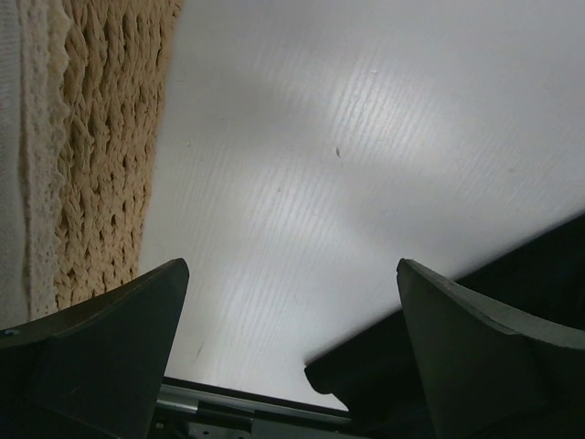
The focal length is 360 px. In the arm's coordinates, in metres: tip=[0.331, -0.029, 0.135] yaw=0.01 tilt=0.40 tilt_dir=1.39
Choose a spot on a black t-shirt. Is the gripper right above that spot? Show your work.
Black t-shirt: pixel (366, 379)
Where the gripper would land: (279, 167)
Offset right in the image: about 0.081 m
Offset up in the image: about -0.221 m
Image right, in the arm's axes = (cos(yaw), sin(yaw)) = (cos(0.01), sin(0.01)) = (1.000, 0.010)
Image up, in the arm's axes = (-sin(yaw), cos(yaw)) = (-0.010, 1.000)
Move = offset right * image right + offset up * image up = 0.081 * (1.000, 0.010) + (-0.221) * (-0.010, 1.000) = (0.083, -0.220) m
Goal = tip + move = (0.331, -0.029) + (0.083, -0.220) = (0.414, -0.249) m
Distance to move = sqrt(0.083^2 + (-0.220)^2) = 0.235 m
Lined up (within 0.02 m)? 0.235 >= 0.02, so no
